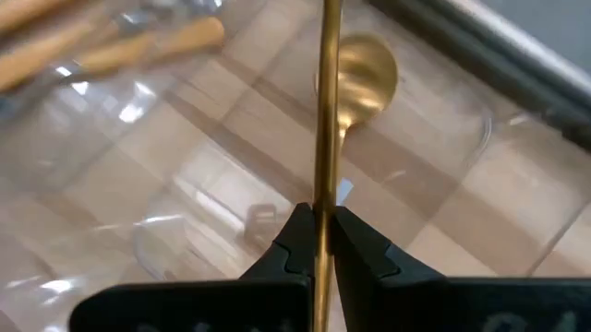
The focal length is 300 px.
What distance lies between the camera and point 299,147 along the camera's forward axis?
0.20 m

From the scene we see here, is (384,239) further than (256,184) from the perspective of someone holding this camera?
No

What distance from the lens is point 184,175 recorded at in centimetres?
20.0

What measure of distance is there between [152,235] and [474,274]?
21.1cm

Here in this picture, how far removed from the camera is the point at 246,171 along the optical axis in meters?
0.20

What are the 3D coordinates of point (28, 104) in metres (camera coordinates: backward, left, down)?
(-0.209, 0.194, -0.043)

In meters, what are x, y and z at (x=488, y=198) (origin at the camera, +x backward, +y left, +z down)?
(-0.192, -0.121, 0.022)

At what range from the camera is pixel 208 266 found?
0.20 metres

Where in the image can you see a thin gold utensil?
(325, 110)

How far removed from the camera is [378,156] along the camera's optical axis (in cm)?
19.7

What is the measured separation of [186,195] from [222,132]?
4.9 cm

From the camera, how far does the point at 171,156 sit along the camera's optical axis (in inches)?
7.94

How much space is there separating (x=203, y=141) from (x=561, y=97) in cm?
22.8

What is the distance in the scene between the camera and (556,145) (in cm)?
19.2

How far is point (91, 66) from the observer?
20.4cm

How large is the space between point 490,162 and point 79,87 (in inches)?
11.25

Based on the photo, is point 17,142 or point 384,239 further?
point 17,142
